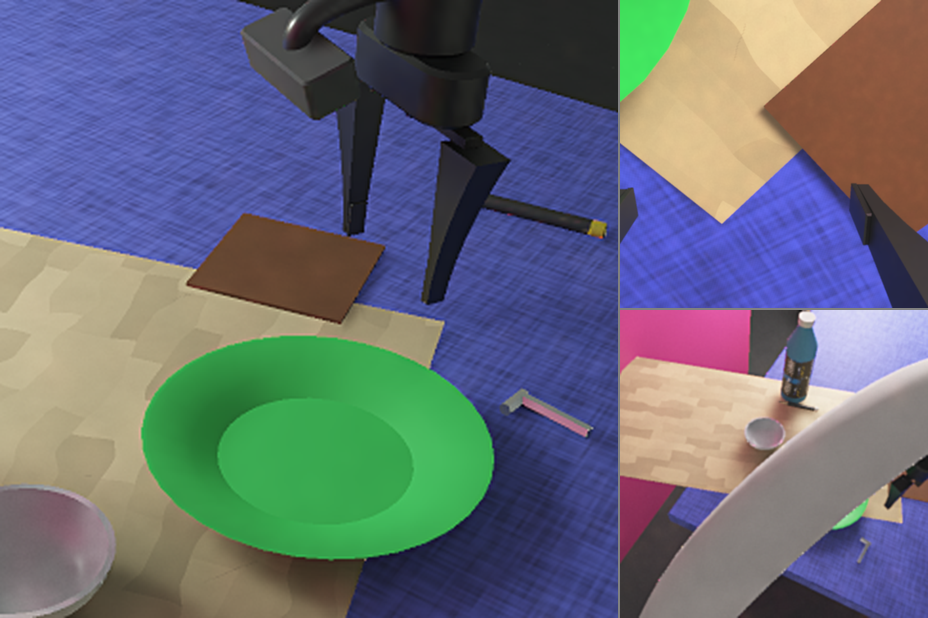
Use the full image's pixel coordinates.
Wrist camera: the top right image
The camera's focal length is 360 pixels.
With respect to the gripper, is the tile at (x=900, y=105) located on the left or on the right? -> right
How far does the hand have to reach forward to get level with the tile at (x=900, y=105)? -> 0.036m
